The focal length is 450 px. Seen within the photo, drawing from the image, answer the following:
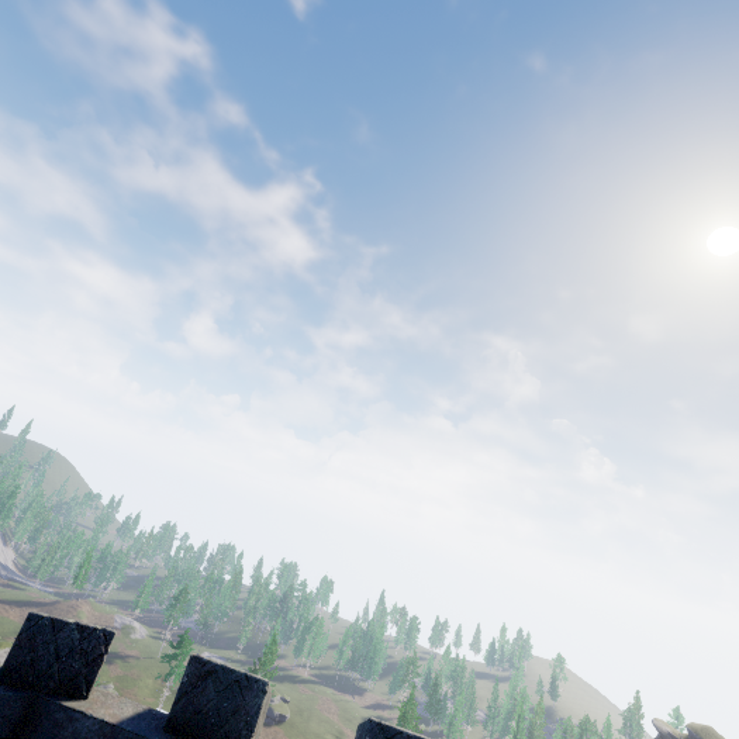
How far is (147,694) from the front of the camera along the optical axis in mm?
78092

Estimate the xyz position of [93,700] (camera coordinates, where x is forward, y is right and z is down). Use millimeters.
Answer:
(7361, -4428, 5209)

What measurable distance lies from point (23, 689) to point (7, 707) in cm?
28

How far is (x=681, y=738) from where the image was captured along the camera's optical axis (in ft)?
274

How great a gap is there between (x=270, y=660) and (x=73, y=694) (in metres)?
81.3

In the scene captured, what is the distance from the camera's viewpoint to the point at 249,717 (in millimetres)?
7286

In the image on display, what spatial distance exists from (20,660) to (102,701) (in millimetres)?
1417

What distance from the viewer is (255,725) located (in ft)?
23.9

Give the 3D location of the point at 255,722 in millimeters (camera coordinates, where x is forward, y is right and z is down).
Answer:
(7271, -1804, 5405)

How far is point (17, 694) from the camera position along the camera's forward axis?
680 cm

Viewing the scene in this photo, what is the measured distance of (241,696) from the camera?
7.37 metres

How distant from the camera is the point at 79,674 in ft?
23.9

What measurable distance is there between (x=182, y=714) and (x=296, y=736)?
9446 centimetres

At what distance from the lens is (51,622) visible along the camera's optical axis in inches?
286

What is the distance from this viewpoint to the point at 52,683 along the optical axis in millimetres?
7135

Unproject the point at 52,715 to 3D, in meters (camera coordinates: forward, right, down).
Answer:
(6.89, -4.76, 5.11)
